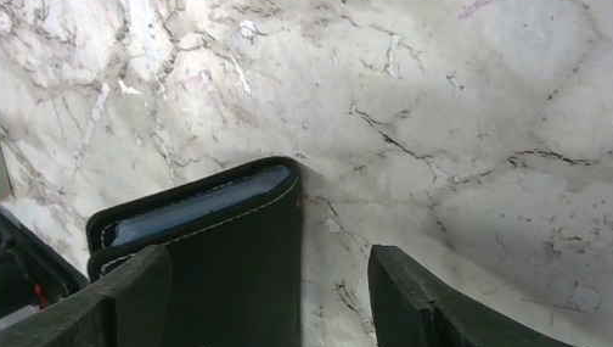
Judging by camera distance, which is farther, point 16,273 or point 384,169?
point 16,273

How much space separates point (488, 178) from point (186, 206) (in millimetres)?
91

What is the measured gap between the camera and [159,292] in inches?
5.27

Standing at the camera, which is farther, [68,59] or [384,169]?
[68,59]

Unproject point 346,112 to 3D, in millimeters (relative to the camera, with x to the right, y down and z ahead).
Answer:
(12, -19, 164)

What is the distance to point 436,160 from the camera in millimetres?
148

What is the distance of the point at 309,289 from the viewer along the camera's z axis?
0.209 m

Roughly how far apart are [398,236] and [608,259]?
0.197ft

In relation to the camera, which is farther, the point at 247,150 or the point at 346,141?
the point at 247,150

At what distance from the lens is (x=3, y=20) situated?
32.9cm

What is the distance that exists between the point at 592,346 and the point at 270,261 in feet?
0.329

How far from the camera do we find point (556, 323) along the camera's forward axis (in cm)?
14.0

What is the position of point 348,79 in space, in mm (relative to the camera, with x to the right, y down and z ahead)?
(12, -28, 159)

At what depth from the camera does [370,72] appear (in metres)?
0.152

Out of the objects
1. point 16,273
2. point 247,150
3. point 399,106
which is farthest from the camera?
point 16,273

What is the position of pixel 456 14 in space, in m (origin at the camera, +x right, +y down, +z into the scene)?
(0.036, -0.038, 0.129)

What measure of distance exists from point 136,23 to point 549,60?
17.1 centimetres

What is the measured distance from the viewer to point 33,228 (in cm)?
45.4

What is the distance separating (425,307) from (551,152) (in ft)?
0.179

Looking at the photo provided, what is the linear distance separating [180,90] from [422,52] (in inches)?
4.61

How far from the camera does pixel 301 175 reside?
187 millimetres

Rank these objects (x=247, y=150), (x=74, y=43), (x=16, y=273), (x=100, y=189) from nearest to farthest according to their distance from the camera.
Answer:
(x=247, y=150), (x=74, y=43), (x=100, y=189), (x=16, y=273)

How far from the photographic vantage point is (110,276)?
0.114m
